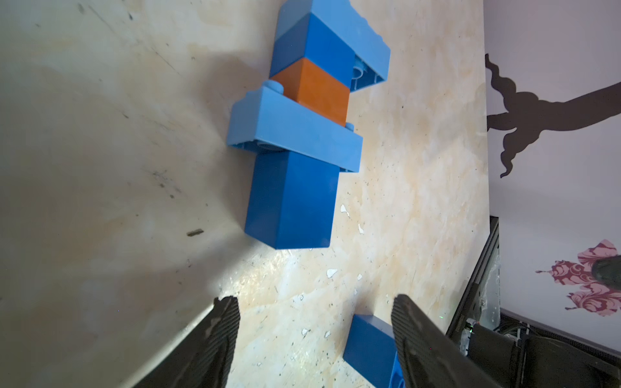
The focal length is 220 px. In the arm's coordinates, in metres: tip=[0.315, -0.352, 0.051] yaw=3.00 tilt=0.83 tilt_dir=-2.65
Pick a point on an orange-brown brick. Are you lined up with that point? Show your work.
Orange-brown brick: at (311, 86)
Spot straight below the gripper: (270, 281)
Gap right in the image ≈ 0.001 m
Gap up in the image ≈ 0.091 m
Image right, in the arm's axes = (cos(yaw), sin(yaw)) = (cos(3.00), sin(3.00)) = (-0.990, 0.141)
Image up, in the arm's axes = (-sin(yaw), cos(yaw)) = (-0.141, -0.990)
Move = gap right * image right + gap up * image up = 0.001 * (-0.990, 0.141) + 0.091 * (-0.141, -0.990) = (-0.014, -0.090) m
Target = tip + move = (0.315, -0.352) + (-0.014, -0.090) = (0.301, -0.442) m
Length of the move = sqrt((-0.014)^2 + (-0.090)^2) = 0.091 m
Lined up (within 0.02 m)? 0.091 >= 0.02, so no
